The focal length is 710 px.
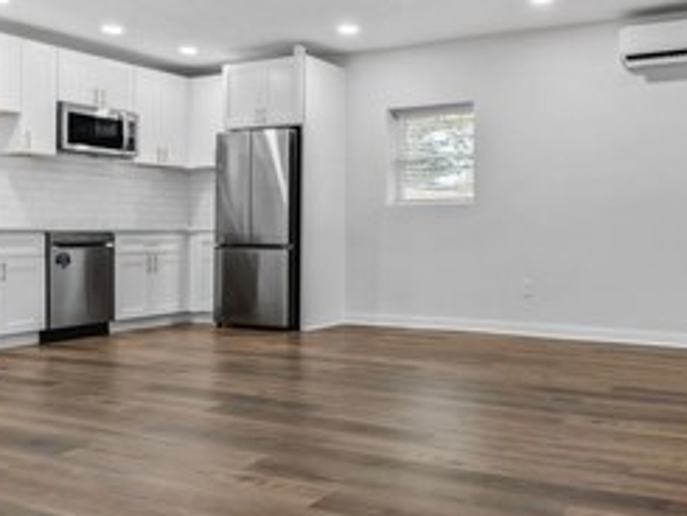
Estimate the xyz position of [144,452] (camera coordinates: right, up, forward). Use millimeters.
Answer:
(-739, -758, 2991)

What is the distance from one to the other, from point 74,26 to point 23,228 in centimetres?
167

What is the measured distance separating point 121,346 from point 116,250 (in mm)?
1085

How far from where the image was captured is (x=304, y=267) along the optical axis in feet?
21.0

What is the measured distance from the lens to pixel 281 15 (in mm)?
5517

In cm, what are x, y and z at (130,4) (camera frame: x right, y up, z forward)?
(-147, 184, 543)

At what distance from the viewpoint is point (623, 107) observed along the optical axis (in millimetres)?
5176

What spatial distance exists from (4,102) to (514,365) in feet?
14.1

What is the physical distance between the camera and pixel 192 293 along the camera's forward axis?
23.8ft

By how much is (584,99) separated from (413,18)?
4.85 feet

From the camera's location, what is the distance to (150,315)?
693cm

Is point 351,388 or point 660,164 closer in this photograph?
point 351,388

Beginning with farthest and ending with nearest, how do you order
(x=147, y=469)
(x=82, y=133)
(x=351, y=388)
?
1. (x=82, y=133)
2. (x=351, y=388)
3. (x=147, y=469)

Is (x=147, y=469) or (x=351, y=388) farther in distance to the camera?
(x=351, y=388)

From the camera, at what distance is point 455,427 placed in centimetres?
315

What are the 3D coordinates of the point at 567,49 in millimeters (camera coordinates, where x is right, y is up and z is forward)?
(1825, 1675, 5437)

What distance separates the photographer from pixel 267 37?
623 centimetres

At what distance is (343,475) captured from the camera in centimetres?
260

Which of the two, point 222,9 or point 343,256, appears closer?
point 222,9

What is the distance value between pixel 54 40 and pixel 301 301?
10.2 feet

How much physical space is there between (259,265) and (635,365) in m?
3.43

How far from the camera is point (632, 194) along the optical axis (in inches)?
204

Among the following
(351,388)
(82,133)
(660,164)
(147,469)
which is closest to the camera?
(147,469)
